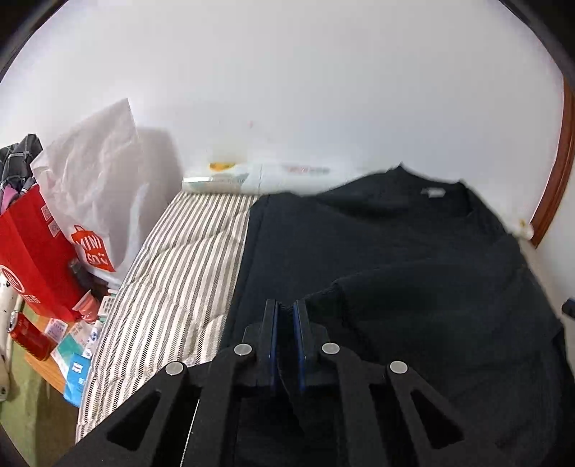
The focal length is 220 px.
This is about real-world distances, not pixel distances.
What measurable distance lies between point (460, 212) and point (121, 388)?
0.500m

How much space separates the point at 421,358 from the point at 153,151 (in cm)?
42.2

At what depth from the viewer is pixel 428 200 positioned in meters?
0.286

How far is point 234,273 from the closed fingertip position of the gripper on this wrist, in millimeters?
89

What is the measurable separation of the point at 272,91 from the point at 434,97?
0.847 ft

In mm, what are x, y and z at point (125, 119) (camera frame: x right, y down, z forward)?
(-218, -176, 205)

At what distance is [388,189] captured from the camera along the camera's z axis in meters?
0.275

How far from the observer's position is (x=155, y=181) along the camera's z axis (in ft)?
0.970

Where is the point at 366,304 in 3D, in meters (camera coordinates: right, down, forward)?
(0.059, 0.041, 0.146)

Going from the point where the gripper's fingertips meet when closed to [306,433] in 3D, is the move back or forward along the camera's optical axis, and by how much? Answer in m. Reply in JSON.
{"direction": "back", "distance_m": 0.046}

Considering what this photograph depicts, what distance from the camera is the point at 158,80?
0.222 meters

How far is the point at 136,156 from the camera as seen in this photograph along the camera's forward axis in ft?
0.814

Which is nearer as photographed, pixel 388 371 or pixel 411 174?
pixel 388 371

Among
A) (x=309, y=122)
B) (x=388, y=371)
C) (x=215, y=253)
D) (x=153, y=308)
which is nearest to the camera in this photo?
(x=388, y=371)

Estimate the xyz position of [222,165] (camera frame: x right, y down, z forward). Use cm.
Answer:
(-9.1, -12.1, 30.2)

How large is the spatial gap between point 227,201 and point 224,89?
0.548ft

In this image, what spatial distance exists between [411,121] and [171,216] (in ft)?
1.258

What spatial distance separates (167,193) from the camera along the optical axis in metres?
0.325

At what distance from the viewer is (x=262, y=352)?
78mm

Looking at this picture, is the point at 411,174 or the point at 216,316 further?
the point at 411,174

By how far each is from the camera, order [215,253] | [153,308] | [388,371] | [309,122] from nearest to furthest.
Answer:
[388,371] < [153,308] < [215,253] < [309,122]

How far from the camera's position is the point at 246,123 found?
282mm

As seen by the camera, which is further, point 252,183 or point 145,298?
point 252,183

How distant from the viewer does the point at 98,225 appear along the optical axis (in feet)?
0.774

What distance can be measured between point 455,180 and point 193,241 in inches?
17.95

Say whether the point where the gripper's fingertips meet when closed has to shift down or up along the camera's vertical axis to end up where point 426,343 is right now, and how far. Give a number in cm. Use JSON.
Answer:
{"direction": "down", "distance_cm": 4.0}

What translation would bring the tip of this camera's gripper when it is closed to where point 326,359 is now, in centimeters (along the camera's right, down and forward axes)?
(1.6, 0.6, -5.9)
